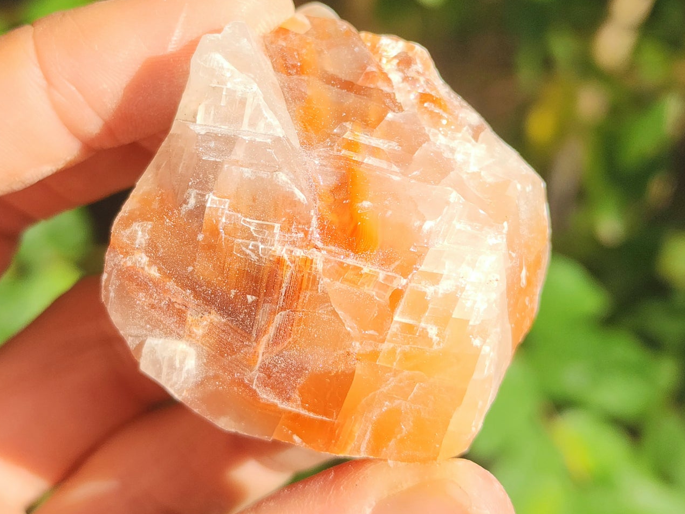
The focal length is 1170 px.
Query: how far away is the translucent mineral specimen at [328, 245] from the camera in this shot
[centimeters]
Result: About 12.7 centimeters from the camera.
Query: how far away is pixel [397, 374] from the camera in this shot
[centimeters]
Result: About 12.7 centimeters from the camera.
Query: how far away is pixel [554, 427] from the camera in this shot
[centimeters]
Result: About 18.0 centimeters from the camera.
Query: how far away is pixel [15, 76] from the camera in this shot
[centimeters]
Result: About 14.7 centimeters from the camera.
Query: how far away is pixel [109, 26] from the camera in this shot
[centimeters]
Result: About 14.7 centimeters from the camera.
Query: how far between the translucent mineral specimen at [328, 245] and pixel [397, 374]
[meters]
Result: approx 0.016 meters
